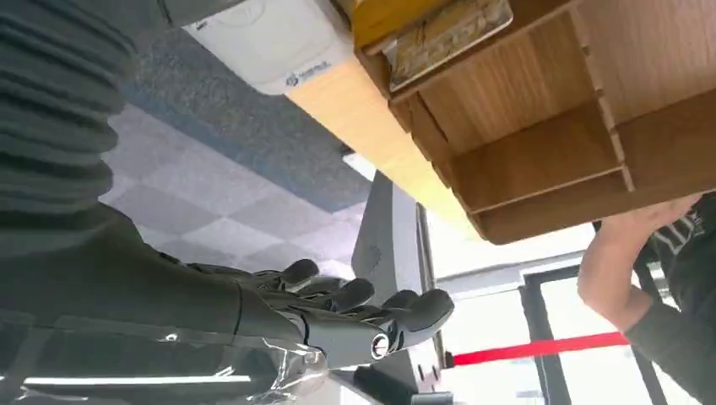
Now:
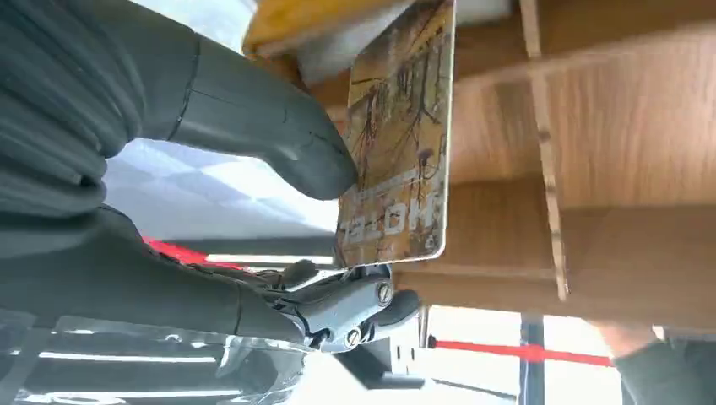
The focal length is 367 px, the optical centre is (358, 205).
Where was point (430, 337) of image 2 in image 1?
[446, 355]
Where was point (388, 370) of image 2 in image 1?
[416, 392]
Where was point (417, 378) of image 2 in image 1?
[444, 396]
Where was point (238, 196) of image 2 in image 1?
[224, 257]
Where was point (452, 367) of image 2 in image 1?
[473, 391]
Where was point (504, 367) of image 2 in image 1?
[524, 379]
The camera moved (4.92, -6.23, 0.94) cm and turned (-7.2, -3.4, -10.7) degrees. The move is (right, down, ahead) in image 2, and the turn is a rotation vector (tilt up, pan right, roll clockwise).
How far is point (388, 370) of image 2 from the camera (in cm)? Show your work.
Match in image 1: (416, 392)
Lens distortion: small
Corrected for the turn = (416, 392) rotated by (7.2, 3.4, 10.7) degrees = (405, 348)
Parallax in y = 348 − 370 = -22 px
Pixels from centre = 348 − 205 = 143 px
Depth = (focal length × move down − pixels from centre × move ahead) / parallax = (367 × (-6.23) − 143 × 0.94) / (-22) = (-2286.41 − 134.42) / (-22) = -2420.83 / (-22) = 110.0 cm
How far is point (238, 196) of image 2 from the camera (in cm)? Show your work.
Match in image 1: (224, 257)
Lens distortion: small
Corrected for the turn = (224, 257) rotated by (7.2, 3.4, 10.7) degrees = (246, 187)
Parallax in y = 187 − 196 = -9 px, too small to triangulate
Depth by eye ≈ 257.4 cm
